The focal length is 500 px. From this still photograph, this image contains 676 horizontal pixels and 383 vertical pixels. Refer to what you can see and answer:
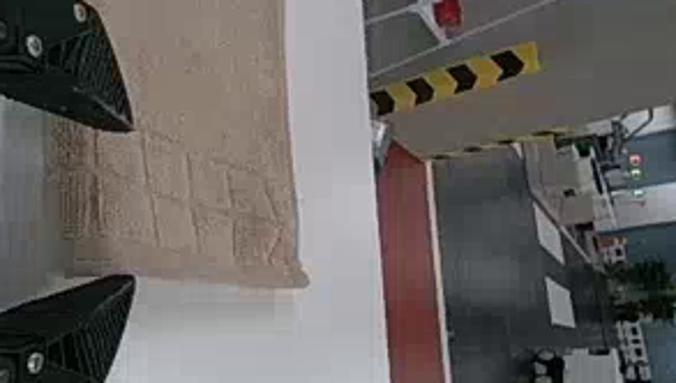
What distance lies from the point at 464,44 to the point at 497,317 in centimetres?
252.7

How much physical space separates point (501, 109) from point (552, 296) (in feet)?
15.637

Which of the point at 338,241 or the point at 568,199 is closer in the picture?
the point at 338,241

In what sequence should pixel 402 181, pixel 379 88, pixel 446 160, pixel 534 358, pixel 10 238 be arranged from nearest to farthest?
pixel 10 238, pixel 379 88, pixel 402 181, pixel 446 160, pixel 534 358

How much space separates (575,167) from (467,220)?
3569 mm

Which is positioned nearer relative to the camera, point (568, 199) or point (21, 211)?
point (21, 211)

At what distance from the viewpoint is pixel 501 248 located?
14.837ft

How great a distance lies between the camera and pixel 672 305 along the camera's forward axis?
12.370 metres

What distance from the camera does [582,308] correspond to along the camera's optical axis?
8627 millimetres

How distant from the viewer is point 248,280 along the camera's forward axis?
272 millimetres

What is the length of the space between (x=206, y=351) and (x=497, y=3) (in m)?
2.233

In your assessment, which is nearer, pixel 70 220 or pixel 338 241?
pixel 70 220

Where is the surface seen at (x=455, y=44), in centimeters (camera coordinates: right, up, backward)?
(49.4, 61.9, -215.7)

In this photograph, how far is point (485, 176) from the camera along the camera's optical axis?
4.509 m

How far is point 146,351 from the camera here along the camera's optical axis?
0.218m

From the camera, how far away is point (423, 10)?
6.322ft

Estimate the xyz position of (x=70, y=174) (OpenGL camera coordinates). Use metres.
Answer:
(-0.109, 0.007, -0.198)

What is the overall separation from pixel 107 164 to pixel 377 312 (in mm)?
263

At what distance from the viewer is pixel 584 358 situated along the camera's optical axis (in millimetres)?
4427

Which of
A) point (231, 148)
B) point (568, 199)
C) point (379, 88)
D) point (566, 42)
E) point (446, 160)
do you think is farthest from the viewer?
point (568, 199)

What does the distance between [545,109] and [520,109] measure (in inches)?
4.78

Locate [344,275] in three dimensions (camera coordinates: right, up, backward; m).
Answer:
(0.005, -0.064, -0.380)

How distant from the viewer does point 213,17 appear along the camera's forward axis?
29.2cm
